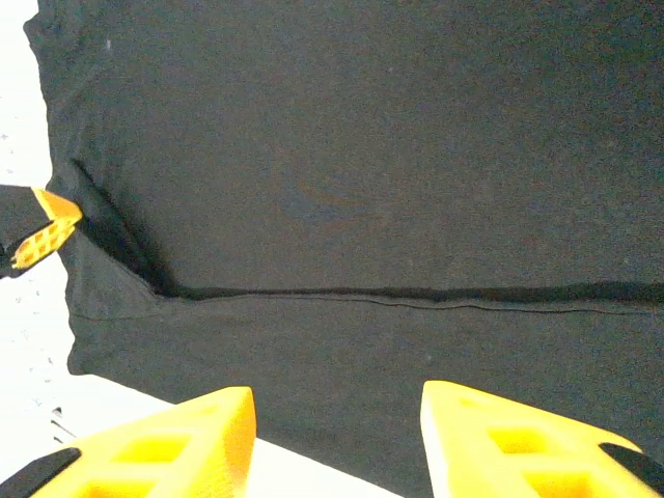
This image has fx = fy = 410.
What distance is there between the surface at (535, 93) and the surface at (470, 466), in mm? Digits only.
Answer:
158
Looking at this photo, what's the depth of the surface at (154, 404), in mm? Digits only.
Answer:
427
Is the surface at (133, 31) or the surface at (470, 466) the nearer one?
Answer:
surface at (470, 466)
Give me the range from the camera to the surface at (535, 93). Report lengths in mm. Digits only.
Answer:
169
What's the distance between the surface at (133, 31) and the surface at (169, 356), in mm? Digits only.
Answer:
295
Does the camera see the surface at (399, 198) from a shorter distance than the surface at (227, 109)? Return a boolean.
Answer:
true
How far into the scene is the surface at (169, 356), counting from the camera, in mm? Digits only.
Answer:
389
